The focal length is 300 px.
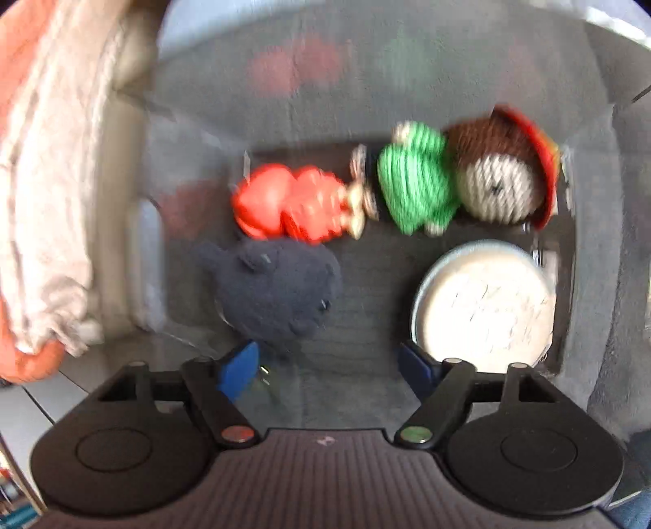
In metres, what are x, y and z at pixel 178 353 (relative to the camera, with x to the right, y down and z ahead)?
(-0.182, 0.095, 0.334)

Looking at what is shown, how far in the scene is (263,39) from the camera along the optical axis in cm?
26.2

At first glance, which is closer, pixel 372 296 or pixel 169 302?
pixel 372 296

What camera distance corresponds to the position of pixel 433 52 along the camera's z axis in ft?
0.718

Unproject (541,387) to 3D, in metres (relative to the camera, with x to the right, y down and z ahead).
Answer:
(0.064, 0.033, 0.070)

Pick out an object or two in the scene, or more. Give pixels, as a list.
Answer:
- clear plastic bin (589, 171)
- dark grey plush toy (276, 293)
- round white tin (483, 305)

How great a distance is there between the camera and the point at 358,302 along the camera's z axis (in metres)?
0.270

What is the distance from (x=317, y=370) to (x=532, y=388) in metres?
0.236

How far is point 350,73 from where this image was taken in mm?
243

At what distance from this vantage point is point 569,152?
196mm

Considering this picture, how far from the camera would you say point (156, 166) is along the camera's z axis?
1.055 ft

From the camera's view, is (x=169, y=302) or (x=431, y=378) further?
(x=169, y=302)

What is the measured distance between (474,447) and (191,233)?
0.326m

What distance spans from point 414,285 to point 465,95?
0.178 meters

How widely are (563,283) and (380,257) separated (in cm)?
17.4

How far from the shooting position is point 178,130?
306mm

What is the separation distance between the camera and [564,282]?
8.41 inches

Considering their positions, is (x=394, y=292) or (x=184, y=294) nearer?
(x=394, y=292)
